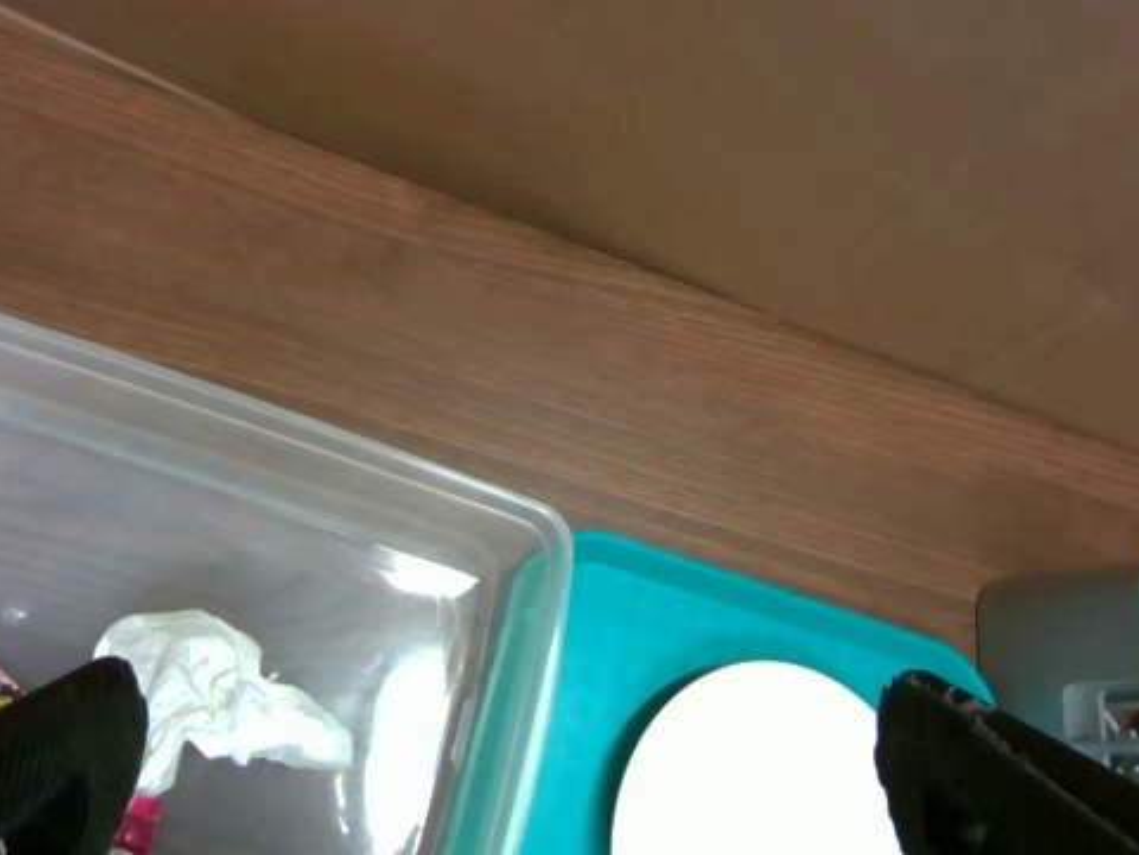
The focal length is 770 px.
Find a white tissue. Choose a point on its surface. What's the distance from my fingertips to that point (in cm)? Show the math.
Where the fingertips would meet: pixel (507, 702), depth ≈ 9.5 cm
White tissue: pixel (219, 708), depth ≈ 31.3 cm
Forward = object depth - fingertip depth = 31.3 - 9.5 = 21.8 cm
Right of the fingertips ≈ -12.0 cm
Down from the fingertips ≈ 8.0 cm
Distance = √(forward² + right² + down²) = √(21.8² + (-12.0)² + 8.0²) = 26.1 cm
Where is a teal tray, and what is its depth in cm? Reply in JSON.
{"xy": [672, 618], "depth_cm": 43.0}
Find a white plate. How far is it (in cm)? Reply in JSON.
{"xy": [753, 763], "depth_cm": 41.2}
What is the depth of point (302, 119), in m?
0.474
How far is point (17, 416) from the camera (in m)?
0.368
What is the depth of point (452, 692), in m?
0.382
